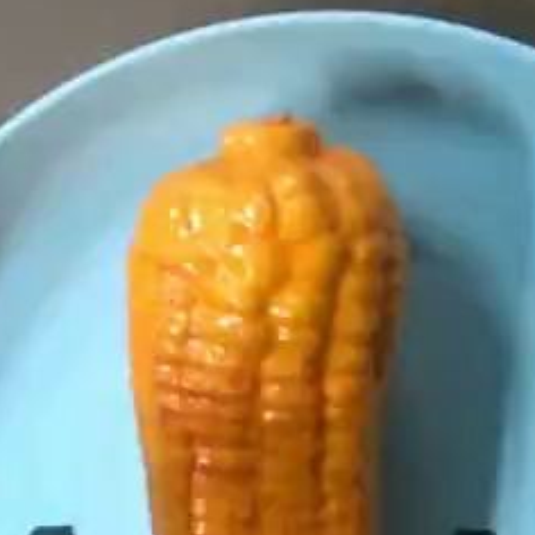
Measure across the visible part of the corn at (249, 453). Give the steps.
True size ≈ 3.6 cm
Edge pixels: (143, 453), (375, 453)
Apparent size = 375 − 143 = 232 px
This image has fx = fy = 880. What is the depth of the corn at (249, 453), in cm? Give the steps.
Distance = focal length × true size / apparent size = 880 × 3.6 / 232 = 13.7 cm
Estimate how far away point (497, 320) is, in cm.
17.4
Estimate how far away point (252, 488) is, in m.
0.13
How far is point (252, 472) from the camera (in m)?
0.13
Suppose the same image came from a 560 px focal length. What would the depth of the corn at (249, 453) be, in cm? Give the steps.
Distance = focal length × true size / apparent size = 560 × 3.6 / 232 = 8.7 cm
